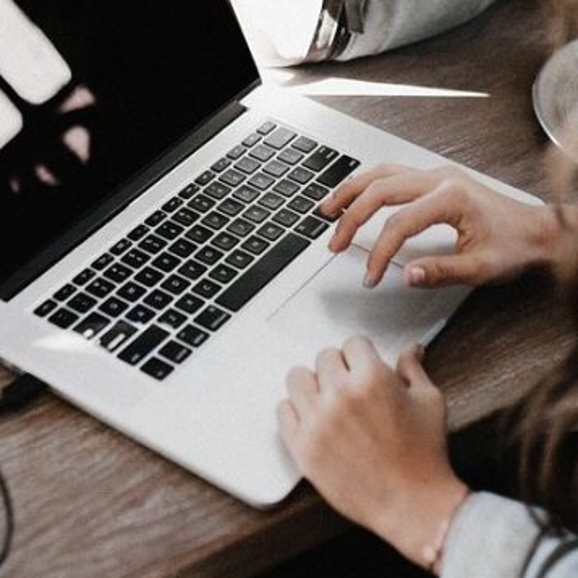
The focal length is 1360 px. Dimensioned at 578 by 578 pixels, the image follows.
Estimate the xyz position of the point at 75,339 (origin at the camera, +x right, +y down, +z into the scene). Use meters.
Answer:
(-0.13, 0.03, 0.83)

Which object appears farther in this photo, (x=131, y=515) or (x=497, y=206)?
(x=497, y=206)

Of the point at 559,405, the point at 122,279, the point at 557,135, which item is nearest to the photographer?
the point at 559,405

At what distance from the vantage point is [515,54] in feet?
3.83

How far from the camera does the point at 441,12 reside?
1148 mm

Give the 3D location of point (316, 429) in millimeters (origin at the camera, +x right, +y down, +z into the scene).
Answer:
(15, 78, 767)

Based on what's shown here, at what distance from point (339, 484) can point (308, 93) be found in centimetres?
43

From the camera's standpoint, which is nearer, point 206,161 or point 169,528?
point 169,528

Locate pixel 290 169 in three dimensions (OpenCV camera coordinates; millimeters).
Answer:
(1, -87, 989)

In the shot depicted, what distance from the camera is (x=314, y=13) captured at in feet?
3.57

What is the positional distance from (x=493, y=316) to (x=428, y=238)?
0.24ft

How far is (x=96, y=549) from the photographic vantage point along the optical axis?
73 cm

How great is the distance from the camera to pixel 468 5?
1.17m

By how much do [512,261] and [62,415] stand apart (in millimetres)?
310

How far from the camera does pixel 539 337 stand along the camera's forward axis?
884mm

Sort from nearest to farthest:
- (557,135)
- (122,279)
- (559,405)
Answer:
1. (559,405)
2. (122,279)
3. (557,135)

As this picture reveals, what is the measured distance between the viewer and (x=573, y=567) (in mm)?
737

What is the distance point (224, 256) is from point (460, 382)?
175 mm

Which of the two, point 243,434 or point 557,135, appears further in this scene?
point 557,135

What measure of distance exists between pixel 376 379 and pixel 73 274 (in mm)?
209

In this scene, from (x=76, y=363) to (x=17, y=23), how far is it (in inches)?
9.3

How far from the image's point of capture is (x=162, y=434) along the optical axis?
0.78 meters

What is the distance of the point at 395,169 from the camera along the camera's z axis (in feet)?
3.09
